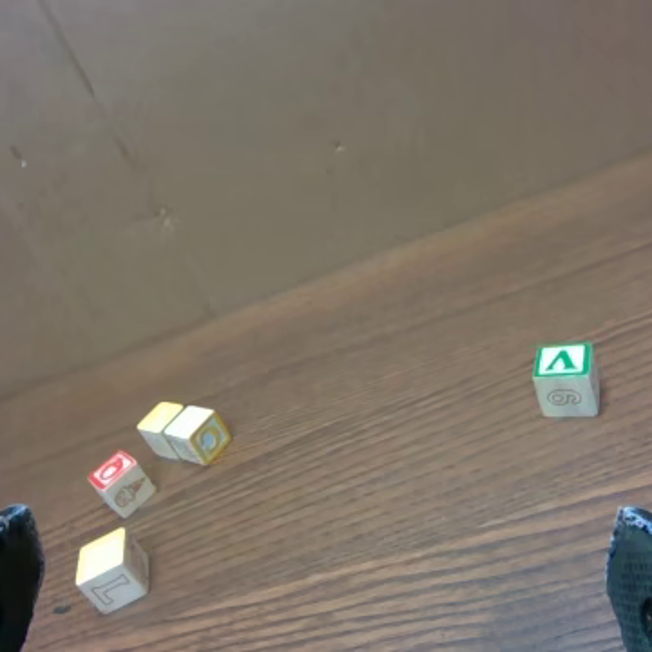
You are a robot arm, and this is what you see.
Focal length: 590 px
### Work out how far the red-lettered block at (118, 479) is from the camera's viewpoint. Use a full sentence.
In camera coordinates, the red-lettered block at (118, 479) has a depth of 41.1 cm.

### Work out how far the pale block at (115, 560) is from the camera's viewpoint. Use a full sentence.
In camera coordinates, the pale block at (115, 560) has a depth of 33.9 cm.

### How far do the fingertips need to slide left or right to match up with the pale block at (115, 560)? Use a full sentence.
The TCP must translate sideways to align with the pale block at (115, 560), by 12.1 cm left.

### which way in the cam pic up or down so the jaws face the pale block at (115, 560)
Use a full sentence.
Aiming the end effector at the pale block at (115, 560) requires, in the camera image, a move down.

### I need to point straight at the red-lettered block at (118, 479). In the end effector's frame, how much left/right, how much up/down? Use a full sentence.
Aligning the claw with the red-lettered block at (118, 479) in the gripper's frame takes 14.4 cm left and 19.9 cm down.

